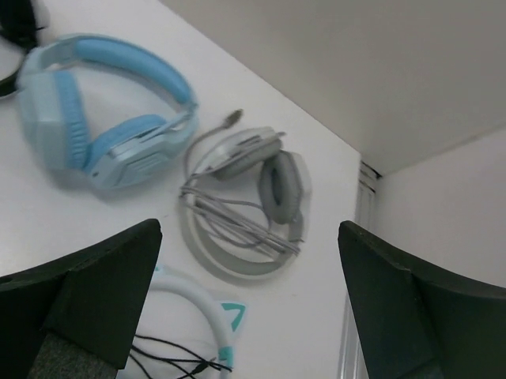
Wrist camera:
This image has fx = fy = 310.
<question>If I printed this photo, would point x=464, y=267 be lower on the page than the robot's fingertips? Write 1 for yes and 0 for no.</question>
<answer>1</answer>
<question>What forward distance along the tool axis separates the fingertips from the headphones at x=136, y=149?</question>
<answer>0.163 m</answer>
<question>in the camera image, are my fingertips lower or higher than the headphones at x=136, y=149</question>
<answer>lower</answer>
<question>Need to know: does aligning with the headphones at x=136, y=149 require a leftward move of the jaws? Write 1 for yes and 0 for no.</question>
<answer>1</answer>
